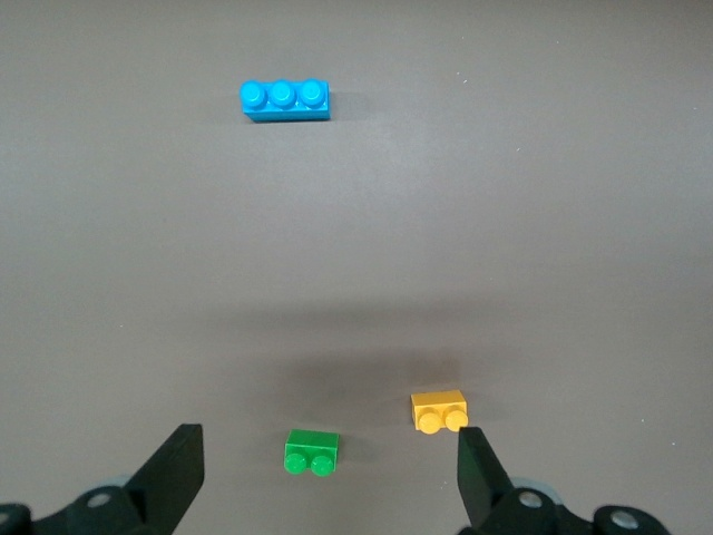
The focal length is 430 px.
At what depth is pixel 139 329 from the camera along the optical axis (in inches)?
21.24

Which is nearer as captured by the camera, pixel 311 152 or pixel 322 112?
pixel 322 112

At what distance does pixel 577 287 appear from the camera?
53.2 centimetres

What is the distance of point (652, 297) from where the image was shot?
53.4 cm

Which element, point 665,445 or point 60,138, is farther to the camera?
point 665,445

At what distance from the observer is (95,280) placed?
1.743ft

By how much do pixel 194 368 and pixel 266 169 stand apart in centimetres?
26.5

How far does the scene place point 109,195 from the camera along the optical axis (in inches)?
20.39

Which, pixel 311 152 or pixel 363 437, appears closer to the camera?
pixel 311 152

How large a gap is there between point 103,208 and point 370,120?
0.340m

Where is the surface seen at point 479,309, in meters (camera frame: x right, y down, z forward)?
(0.148, 0.046, 0.536)

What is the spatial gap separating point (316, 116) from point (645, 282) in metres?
0.449

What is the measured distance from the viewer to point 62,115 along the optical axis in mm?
506

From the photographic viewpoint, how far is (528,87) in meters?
0.503

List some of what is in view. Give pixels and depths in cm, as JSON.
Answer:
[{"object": "yellow block", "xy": [439, 411], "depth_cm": 50.9}]

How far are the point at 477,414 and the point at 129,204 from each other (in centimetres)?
50.6

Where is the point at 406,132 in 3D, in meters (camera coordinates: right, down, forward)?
(0.054, -0.166, 0.509)

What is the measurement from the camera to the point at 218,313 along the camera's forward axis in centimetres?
53.7
